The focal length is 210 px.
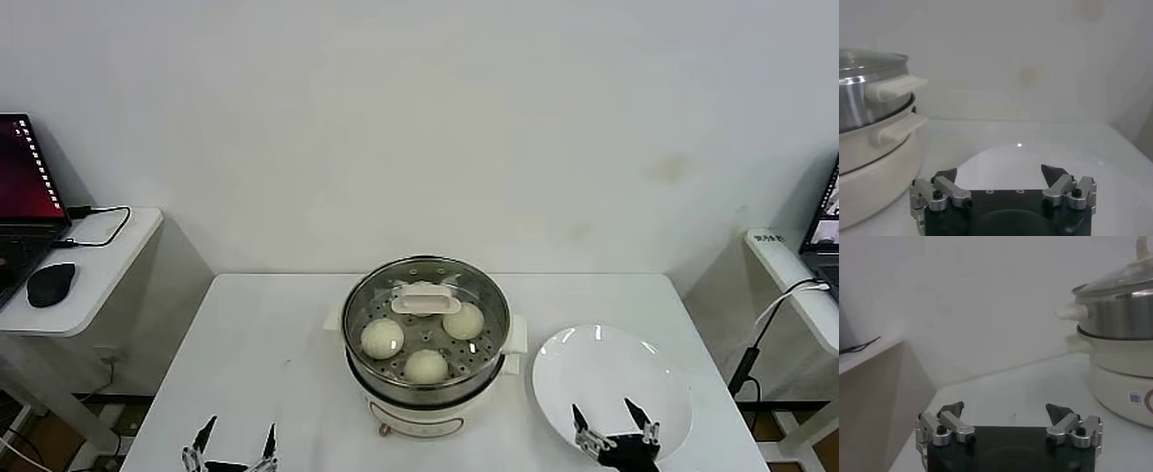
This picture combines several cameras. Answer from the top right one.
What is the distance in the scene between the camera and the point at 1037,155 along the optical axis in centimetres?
46.0

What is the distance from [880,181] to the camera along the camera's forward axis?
30.1 cm

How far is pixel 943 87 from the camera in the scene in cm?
62.9

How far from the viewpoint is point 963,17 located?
0.560 m

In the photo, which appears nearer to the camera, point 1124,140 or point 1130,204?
point 1130,204

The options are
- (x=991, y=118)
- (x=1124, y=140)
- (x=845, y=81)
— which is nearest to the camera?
(x=845, y=81)

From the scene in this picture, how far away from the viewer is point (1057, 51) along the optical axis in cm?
58.6

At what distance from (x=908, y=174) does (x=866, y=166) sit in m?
0.092

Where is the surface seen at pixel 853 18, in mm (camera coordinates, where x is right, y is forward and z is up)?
(-397, 575, 277)

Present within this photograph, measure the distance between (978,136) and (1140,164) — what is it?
1.224ft

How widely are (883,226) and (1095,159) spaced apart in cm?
38.8

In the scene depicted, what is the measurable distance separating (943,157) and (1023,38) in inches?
14.75

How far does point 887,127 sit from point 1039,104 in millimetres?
455

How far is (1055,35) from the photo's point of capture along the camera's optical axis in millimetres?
570

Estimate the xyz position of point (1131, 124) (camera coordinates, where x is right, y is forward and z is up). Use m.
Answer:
(0.416, 0.654, -0.021)

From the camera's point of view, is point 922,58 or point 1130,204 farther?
point 922,58

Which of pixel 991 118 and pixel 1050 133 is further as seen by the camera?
pixel 991 118

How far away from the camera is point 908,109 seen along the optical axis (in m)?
0.343

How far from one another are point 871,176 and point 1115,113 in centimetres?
65.0

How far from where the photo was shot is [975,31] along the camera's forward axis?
1.875 feet

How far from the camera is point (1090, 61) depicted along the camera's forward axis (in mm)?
593

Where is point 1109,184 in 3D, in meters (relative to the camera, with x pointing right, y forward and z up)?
(0.197, 0.366, -0.116)

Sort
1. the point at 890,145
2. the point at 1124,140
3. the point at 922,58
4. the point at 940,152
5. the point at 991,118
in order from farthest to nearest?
1. the point at 991,118
2. the point at 922,58
3. the point at 1124,140
4. the point at 940,152
5. the point at 890,145
